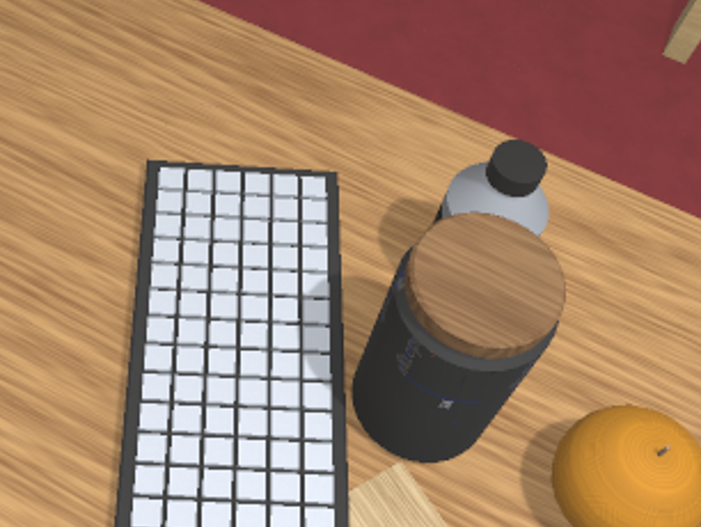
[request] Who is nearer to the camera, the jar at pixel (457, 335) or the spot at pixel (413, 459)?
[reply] jar at pixel (457, 335)
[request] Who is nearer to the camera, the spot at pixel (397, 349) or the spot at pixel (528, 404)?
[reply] spot at pixel (397, 349)
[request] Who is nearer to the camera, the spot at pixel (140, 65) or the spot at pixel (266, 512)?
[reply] spot at pixel (266, 512)
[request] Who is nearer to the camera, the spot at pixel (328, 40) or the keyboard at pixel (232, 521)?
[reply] keyboard at pixel (232, 521)
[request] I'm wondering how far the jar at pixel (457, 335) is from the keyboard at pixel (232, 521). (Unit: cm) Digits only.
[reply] 17.1
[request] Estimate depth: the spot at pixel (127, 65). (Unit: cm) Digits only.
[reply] 71.9
